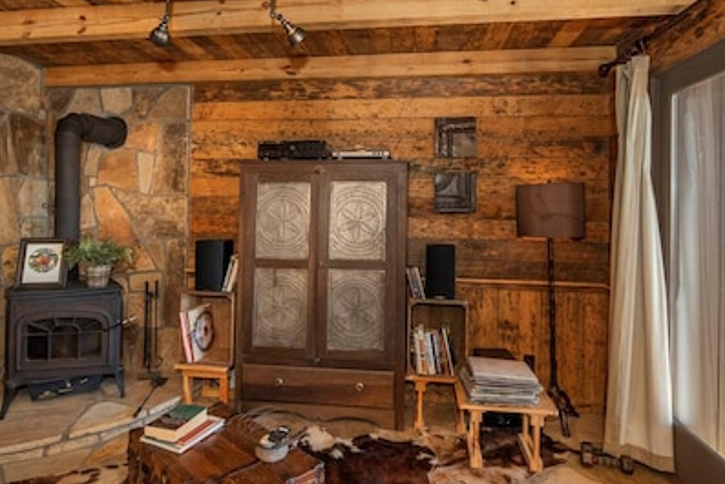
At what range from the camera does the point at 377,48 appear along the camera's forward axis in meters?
2.89

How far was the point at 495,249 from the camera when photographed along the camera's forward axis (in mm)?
3182

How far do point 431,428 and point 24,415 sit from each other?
248 cm

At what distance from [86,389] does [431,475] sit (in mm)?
2291

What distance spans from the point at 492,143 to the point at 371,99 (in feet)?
3.02

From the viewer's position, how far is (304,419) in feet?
9.82

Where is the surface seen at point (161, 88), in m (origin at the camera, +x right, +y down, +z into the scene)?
(-1.58, -1.22, 3.32)

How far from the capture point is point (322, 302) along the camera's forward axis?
285 cm

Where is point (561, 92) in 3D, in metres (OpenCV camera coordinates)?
(1.37, -1.06, 3.03)

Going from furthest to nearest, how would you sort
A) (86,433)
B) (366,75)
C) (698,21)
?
(366,75) → (86,433) → (698,21)

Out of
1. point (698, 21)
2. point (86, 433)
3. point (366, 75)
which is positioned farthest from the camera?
point (366, 75)

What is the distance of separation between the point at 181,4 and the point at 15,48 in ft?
5.14

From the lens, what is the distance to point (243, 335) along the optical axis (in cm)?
294

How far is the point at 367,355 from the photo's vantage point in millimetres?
2858

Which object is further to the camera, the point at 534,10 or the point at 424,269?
the point at 424,269

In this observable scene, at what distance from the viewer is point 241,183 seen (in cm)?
286

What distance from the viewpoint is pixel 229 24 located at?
2.19m

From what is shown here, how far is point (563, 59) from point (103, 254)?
3333mm

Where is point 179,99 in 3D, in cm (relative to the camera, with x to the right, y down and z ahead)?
(-143, -113, 331)

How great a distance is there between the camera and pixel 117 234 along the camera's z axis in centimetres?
341

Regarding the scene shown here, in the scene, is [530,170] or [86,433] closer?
[86,433]

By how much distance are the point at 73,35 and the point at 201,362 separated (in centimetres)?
212

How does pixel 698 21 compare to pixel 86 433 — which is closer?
pixel 698 21
